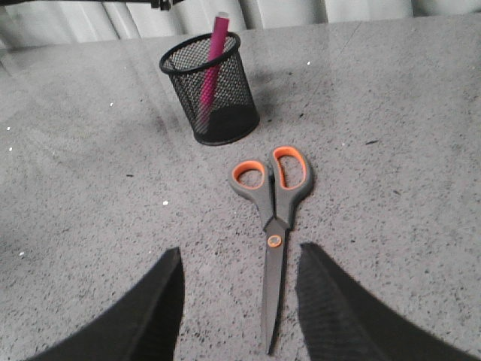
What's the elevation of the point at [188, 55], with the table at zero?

about 8.2 centimetres

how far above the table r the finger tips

about 13.1 centimetres

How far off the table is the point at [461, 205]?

about 0.0 centimetres

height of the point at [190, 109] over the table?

about 4.2 centimetres

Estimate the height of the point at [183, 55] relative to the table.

about 8.4 centimetres

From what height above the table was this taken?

about 22.8 centimetres

